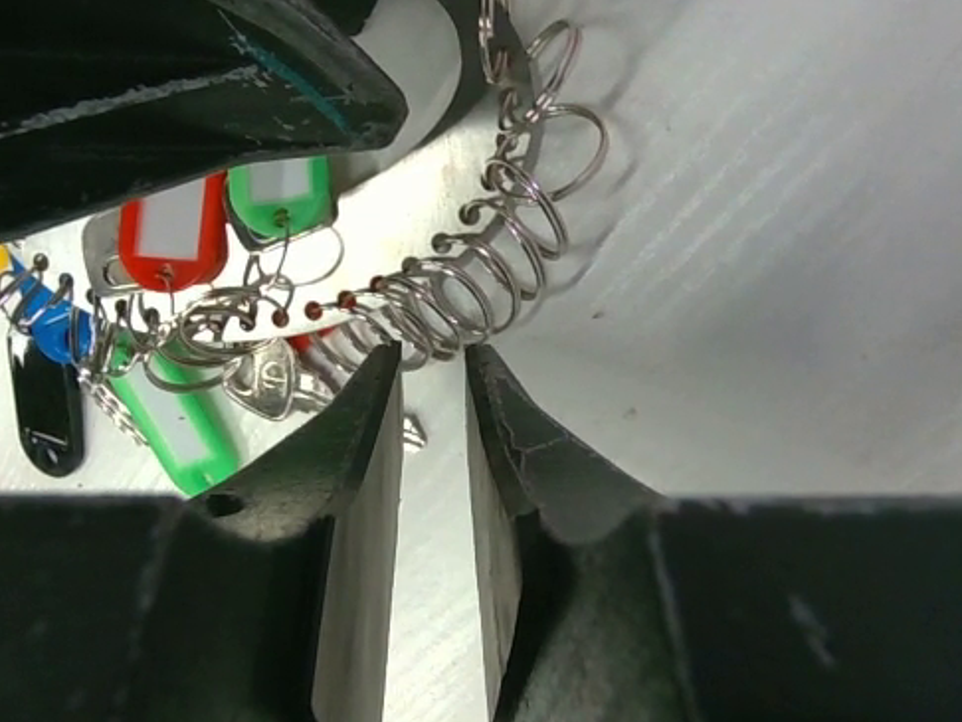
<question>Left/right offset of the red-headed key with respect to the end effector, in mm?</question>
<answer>Roughly 59 millimeters left for the red-headed key.</answer>
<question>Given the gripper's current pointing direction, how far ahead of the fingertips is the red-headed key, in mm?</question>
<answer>Estimated 34 millimeters.</answer>
